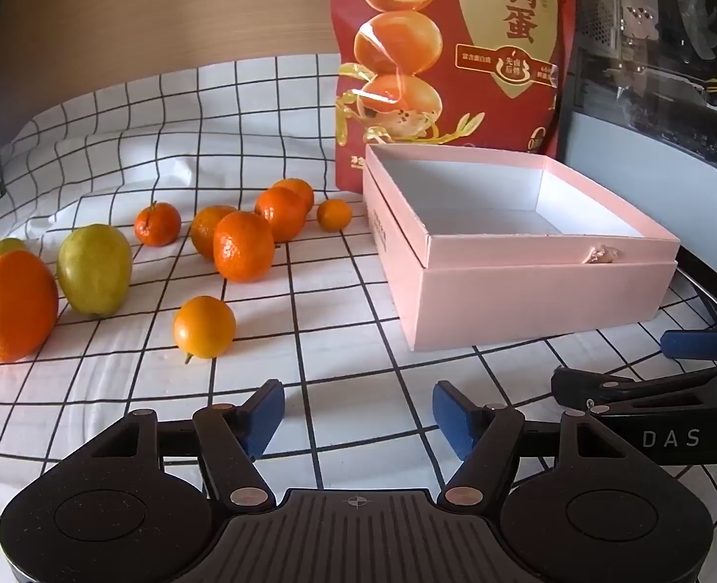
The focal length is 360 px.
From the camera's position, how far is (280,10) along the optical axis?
0.32m

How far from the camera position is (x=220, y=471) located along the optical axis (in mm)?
65

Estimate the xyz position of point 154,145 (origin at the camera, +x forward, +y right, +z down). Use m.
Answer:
(0.321, -0.215, -0.157)

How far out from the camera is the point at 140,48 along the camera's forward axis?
0.983 ft

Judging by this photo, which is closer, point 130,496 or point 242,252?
point 130,496

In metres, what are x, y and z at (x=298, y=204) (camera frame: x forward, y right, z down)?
(0.281, -0.047, -0.069)

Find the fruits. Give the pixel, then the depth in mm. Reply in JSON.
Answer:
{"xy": [242, 246], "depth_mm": 219}

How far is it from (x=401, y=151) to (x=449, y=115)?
6.3 centimetres

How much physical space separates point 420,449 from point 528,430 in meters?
0.07

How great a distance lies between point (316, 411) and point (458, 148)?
0.893 ft

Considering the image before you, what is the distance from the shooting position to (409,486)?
128mm

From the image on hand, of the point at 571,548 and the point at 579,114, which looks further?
the point at 579,114

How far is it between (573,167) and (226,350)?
0.41 metres

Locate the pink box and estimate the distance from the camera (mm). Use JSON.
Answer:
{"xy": [540, 292], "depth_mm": 176}

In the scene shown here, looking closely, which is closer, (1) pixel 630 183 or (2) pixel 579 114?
(1) pixel 630 183

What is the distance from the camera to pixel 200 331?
17.1 centimetres

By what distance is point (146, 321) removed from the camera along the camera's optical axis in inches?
8.24

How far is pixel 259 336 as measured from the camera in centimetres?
20.1

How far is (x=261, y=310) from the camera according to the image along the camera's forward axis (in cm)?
22.1
